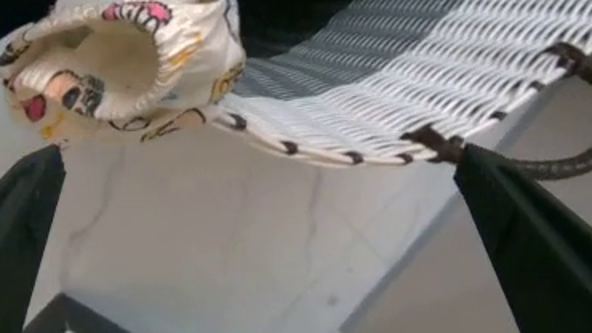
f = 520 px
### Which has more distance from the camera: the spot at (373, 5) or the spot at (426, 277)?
For the spot at (426, 277) versus the spot at (373, 5), the deeper object is the spot at (426, 277).

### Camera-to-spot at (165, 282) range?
The camera sees the spot at (165, 282) at a depth of 0.849 meters.

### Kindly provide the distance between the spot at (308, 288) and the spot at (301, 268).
The distance separating the spot at (308, 288) and the spot at (301, 268) is roughly 0.057 meters.

